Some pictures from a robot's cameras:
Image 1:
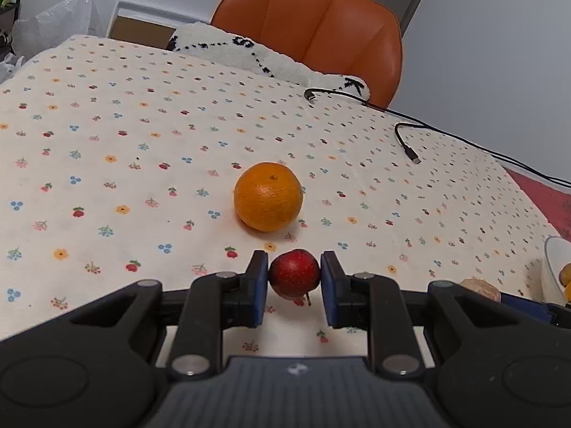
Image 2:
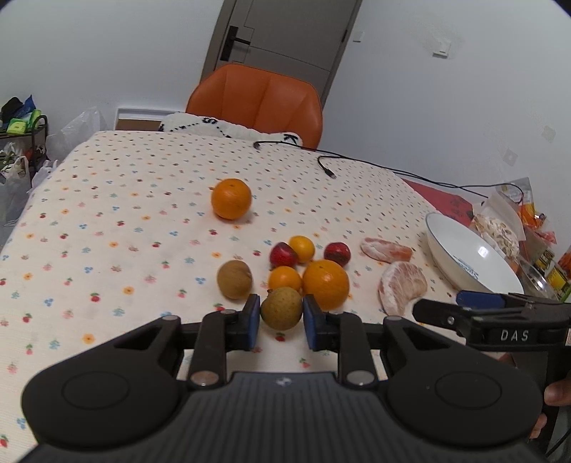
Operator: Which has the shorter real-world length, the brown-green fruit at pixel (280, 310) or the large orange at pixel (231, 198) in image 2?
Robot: The brown-green fruit
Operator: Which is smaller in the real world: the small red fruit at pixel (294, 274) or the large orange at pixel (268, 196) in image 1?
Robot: The small red fruit
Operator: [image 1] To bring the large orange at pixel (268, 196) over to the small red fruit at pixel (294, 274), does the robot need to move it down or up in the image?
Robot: Down
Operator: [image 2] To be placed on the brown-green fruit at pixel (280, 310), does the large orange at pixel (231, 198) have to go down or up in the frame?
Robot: Down
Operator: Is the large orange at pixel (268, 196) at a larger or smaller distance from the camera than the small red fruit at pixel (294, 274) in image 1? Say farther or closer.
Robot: Farther
